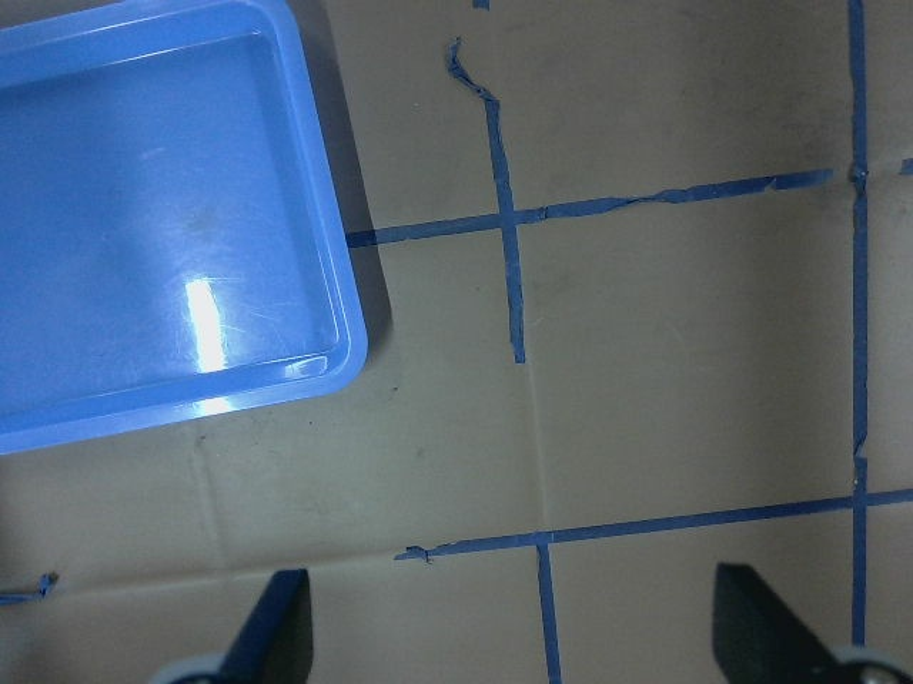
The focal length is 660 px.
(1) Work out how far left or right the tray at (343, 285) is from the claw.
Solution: Best guess: 0.089 metres to the left.
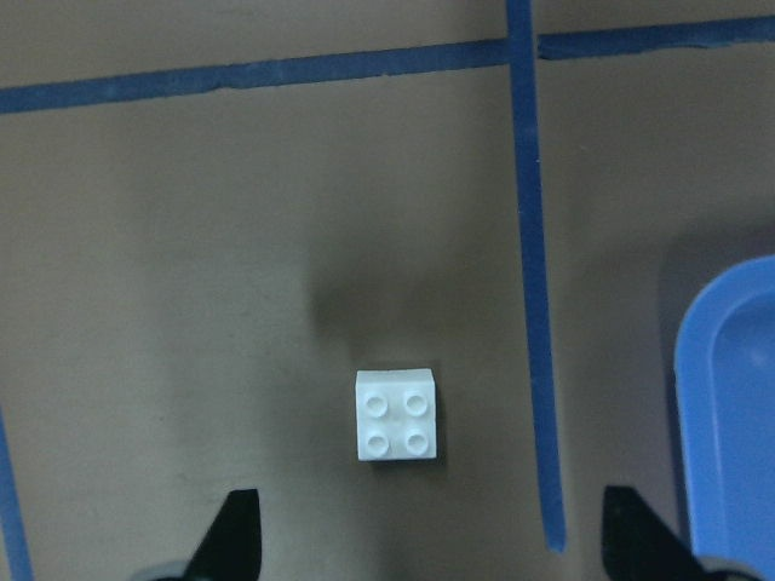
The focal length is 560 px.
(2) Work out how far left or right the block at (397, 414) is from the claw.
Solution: Best guess: 0.010 metres to the left.
